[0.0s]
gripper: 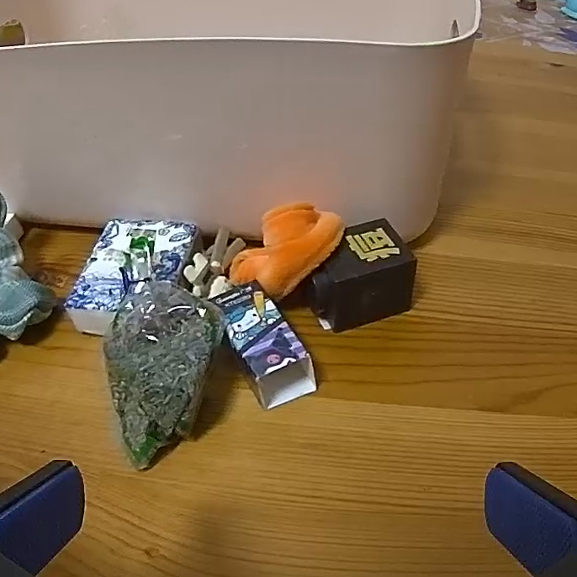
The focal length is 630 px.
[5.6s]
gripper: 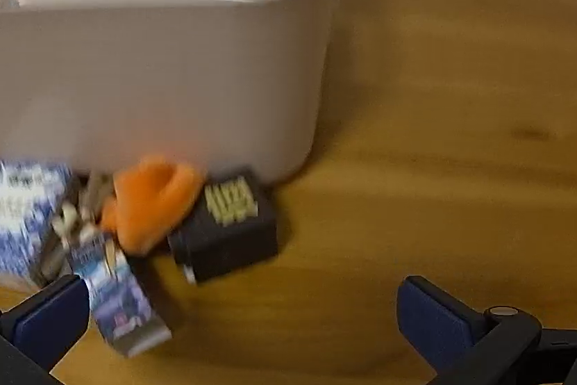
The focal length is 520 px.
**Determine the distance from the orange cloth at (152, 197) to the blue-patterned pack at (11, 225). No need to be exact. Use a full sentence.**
The segment joining the orange cloth at (152, 197) and the blue-patterned pack at (11, 225) has a length of 8 centimetres.

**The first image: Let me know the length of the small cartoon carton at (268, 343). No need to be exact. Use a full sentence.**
A ruler laid along the small cartoon carton at (268, 343) would read about 5 centimetres.

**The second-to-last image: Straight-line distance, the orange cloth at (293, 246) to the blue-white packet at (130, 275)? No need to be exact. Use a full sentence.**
The blue-white packet at (130, 275) lies at a distance from the orange cloth at (293, 246) of about 8 centimetres.

